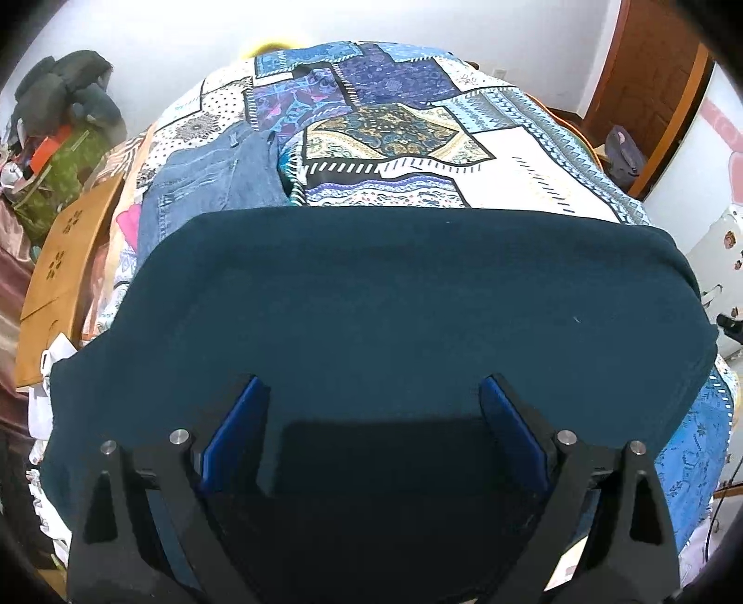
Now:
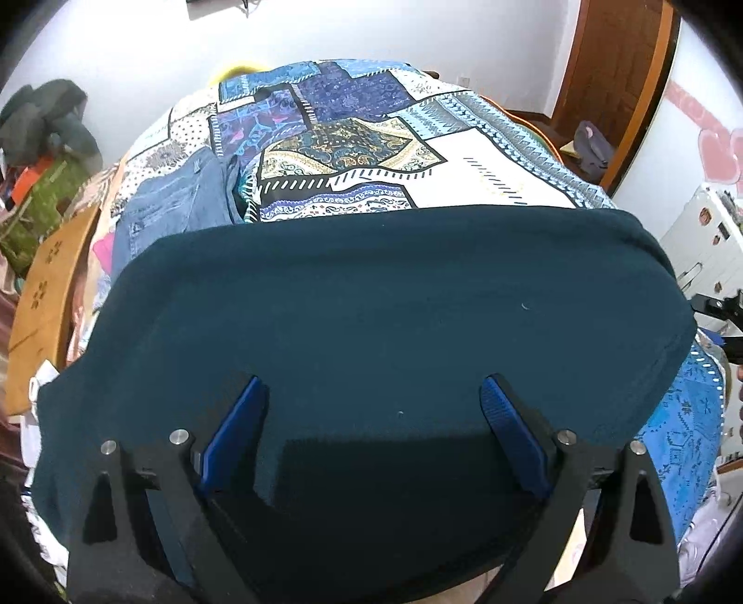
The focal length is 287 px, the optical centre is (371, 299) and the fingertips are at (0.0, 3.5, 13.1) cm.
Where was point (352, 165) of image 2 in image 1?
[402, 152]
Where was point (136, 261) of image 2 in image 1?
[170, 238]
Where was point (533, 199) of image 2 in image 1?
[580, 208]
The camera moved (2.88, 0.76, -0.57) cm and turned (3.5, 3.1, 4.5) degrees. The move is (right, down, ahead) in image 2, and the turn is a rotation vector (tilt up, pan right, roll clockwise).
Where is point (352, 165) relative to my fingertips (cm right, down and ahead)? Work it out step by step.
Same point in image 1: (402, 152)
Lens distortion: too large to triangulate
Estimated depth ≈ 31.2 cm
Right of the camera ≈ -2.3 cm
Down from the camera ≈ -15.9 cm
From the fingertips = (right, down, depth) − fingertips = (-2.3, -15.9, 31.2) − (0.0, 3.5, 13.1) = (-2.3, -19.4, 18.1) cm
Between the fingers? no
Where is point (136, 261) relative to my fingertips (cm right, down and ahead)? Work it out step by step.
Same point in image 1: (170, 238)
Lens distortion: too large to triangulate
Estimated depth ≈ 16.9 cm
Right of the camera ≈ -18.8 cm
Down from the camera ≈ -3.0 cm
From the fingertips = (right, down, depth) − fingertips = (-18.8, -3.0, 16.9) − (0.0, 3.5, 13.1) = (-18.8, -6.5, 3.8) cm
Between the fingers? no
